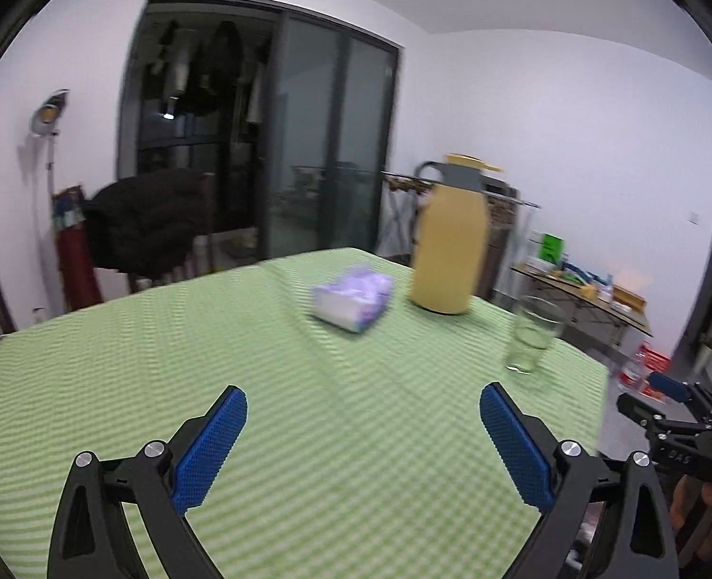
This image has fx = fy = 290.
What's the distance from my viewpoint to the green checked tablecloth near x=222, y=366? 368 mm
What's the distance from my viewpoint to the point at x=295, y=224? 2338 mm
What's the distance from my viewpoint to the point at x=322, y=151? 2200 mm
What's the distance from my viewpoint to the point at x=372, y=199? 2773 mm
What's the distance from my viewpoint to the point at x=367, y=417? 315 mm
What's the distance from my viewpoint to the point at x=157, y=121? 2323 mm
